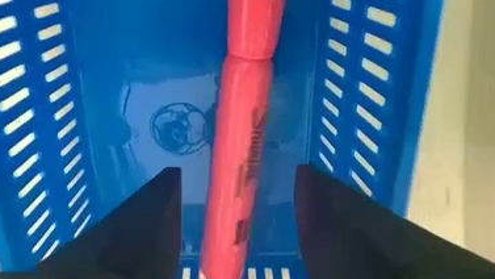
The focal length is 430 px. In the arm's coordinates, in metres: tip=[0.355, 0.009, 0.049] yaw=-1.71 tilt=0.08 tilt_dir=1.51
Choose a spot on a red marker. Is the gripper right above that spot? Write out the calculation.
Red marker: at (240, 134)
Spot straight below the gripper: (238, 129)
Gap right in the picture ≈ 0.000 m
Gap up in the picture ≈ -0.002 m
Picture right, in the arm's axes = (cos(yaw), sin(yaw)) = (cos(-1.71), sin(-1.71)) = (-0.139, -0.990)
Picture up, in the arm's axes = (-sin(yaw), cos(yaw)) = (0.990, -0.139)
Move = gap right · picture right + gap up · picture up = 0.000 · (-0.139, -0.990) + (-0.002) · (0.990, -0.139) = (-0.002, 0.000) m
Target = tip + move = (0.355, 0.009) + (-0.002, 0.000) = (0.353, 0.009) m
Distance to move = √((-0.002)² + 0.000²) = 0.002 m
Lined up (within 0.02 m)? 0.002 < 0.02, so yes
